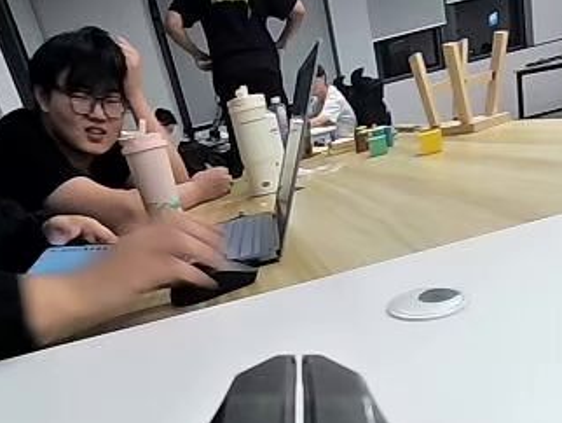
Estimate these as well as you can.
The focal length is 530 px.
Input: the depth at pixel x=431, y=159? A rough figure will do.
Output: 99 cm.
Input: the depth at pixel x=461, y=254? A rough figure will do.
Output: 44 cm.
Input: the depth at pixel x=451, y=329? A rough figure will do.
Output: 32 cm.
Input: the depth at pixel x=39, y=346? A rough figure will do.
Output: 45 cm.
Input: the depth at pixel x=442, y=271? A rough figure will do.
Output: 41 cm.
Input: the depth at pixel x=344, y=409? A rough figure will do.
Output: 7 cm.
